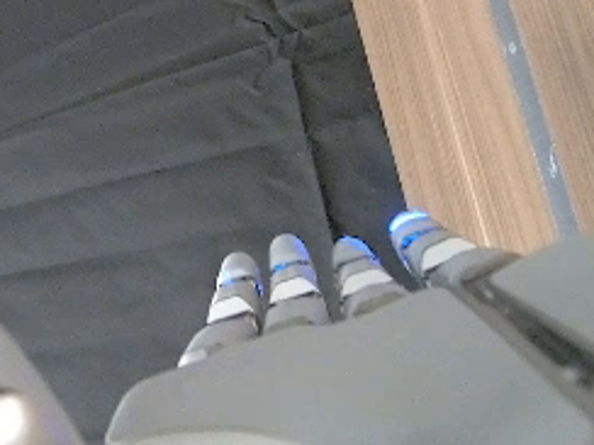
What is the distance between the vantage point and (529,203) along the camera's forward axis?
303mm

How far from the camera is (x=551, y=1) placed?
239mm

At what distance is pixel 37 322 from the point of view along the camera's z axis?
25.32 inches

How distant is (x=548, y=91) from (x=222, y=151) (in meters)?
0.419

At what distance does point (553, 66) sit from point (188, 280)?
0.465 meters

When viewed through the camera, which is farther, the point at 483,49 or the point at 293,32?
the point at 293,32

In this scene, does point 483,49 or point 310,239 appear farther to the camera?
point 310,239

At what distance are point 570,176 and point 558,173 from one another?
1.0 cm

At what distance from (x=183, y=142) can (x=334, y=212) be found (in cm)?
18.8

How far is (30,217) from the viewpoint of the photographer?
2.115ft

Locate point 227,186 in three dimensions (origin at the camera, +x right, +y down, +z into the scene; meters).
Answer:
(-0.083, -0.039, 0.633)

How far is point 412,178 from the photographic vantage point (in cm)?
49.5

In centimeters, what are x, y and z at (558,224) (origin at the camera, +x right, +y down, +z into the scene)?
(10.9, 0.0, 28.3)

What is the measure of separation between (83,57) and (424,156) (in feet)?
1.435

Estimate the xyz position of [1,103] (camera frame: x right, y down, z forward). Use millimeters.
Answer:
(-396, -148, 649)

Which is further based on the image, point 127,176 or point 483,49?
point 127,176

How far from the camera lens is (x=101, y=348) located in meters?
0.641

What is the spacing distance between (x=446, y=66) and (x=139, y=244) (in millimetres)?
409

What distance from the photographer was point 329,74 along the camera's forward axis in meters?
0.623

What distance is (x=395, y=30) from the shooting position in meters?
0.437

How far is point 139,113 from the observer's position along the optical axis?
0.639m
